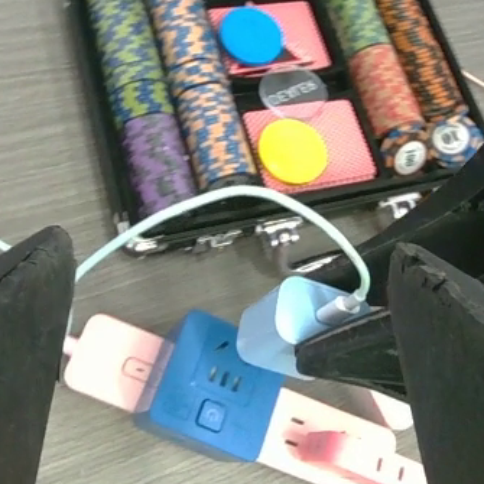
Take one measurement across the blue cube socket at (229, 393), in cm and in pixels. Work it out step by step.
True size ≈ 6.2 cm
Edges: (156, 364), (271, 410)
Size in the image = √((271 - 156)² + (410 - 364)²) = 124 px
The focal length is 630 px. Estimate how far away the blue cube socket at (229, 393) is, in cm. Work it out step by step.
Distance = focal length · true size / size in the image = 630 · 6.2 / 124 = 31.5 cm
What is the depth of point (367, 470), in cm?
31.4
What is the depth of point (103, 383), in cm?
34.8
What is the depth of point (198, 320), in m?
0.317
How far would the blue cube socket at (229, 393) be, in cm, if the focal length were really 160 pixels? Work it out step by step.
Distance = focal length · true size / size in the image = 160 · 6.2 / 124 = 8.0 cm
